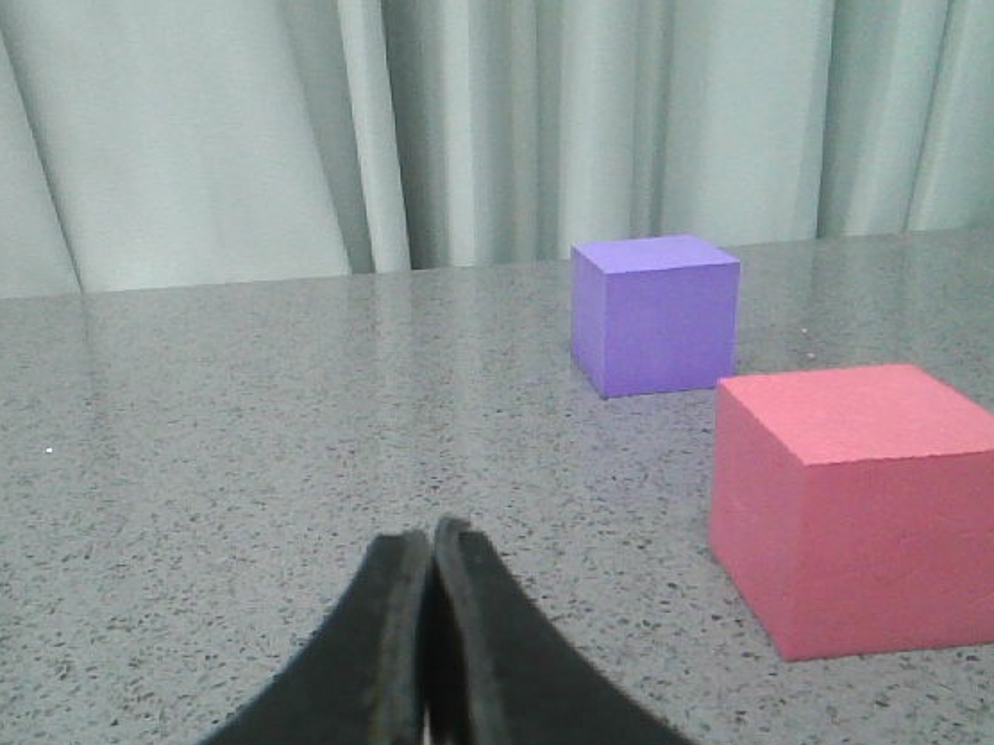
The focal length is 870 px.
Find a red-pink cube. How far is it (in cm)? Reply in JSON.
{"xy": [855, 504], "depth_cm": 21.7}
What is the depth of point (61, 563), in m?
0.30
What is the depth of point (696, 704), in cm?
22.1
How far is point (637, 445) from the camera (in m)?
0.36
